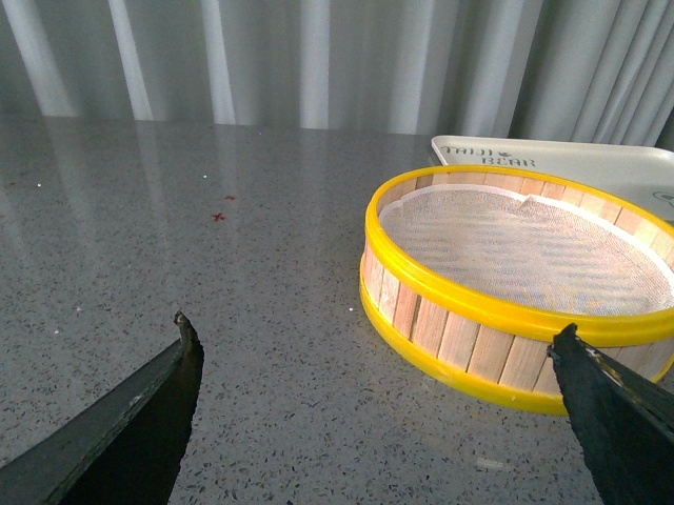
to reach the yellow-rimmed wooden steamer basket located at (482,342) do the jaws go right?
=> yep
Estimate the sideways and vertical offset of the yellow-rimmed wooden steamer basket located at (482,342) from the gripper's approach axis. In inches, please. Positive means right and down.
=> 2.7, 3.1
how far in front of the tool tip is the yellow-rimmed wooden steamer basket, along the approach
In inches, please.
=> 3.6
